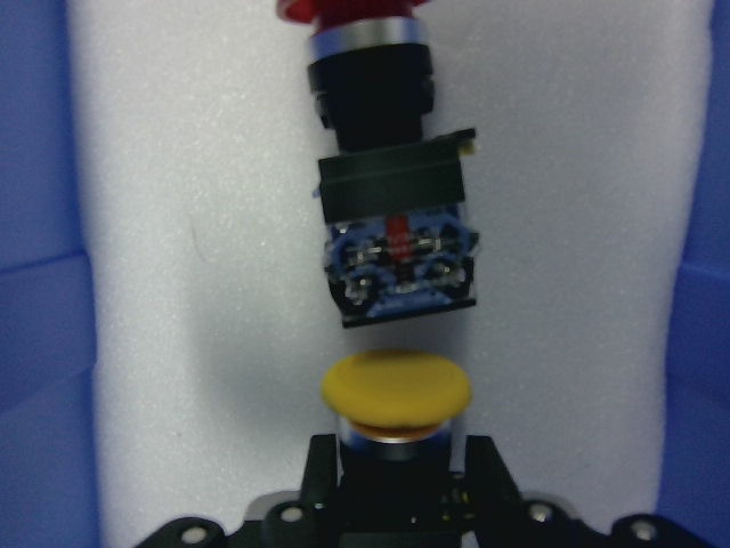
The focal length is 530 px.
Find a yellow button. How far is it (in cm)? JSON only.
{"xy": [383, 388], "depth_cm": 13.2}
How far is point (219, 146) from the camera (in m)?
0.147
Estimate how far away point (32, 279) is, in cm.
12.7
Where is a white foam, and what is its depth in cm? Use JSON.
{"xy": [582, 91], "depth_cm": 14.5}
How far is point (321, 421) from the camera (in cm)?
16.1
